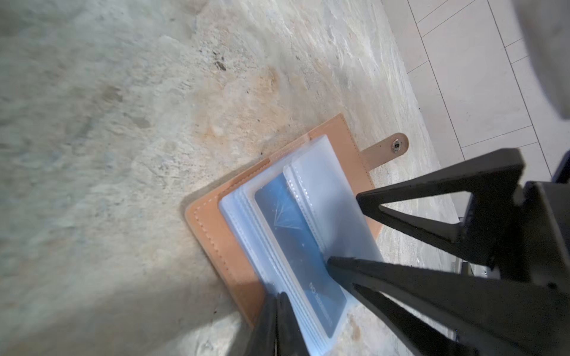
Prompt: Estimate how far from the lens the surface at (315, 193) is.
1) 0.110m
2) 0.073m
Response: 1

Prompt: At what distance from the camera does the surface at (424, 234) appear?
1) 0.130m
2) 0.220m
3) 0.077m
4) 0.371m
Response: 1

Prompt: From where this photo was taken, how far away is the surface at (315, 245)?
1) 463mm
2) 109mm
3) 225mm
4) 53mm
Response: 2

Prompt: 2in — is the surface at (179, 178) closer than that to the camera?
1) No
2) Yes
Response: 1

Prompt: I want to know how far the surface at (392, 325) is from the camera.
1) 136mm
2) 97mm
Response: 2

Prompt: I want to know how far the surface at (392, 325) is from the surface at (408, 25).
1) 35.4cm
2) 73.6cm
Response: 2

